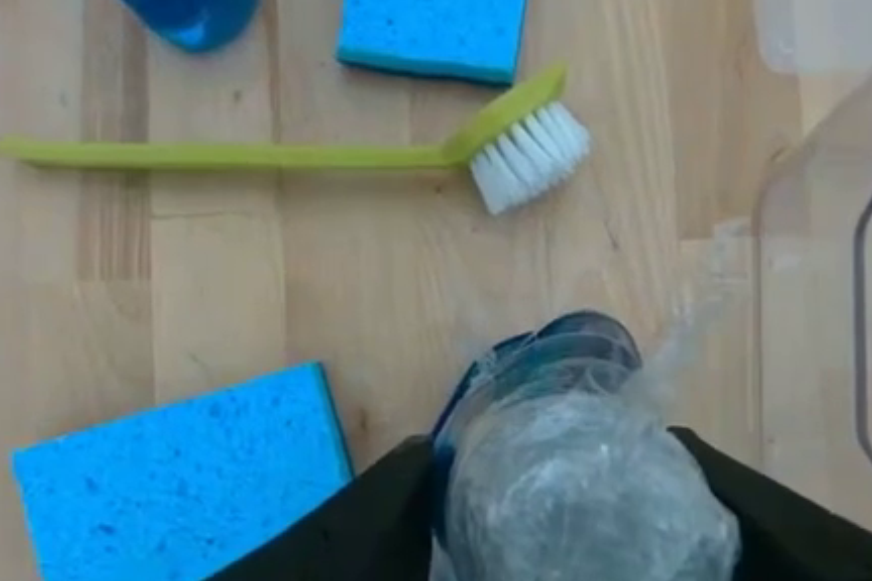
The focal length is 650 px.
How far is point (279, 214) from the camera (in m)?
0.231
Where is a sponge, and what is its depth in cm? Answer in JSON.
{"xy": [164, 491], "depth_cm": 21.3}
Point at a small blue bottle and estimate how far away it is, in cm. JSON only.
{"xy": [196, 11], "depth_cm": 21.0}
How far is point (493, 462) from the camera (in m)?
0.084
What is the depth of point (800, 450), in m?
0.226
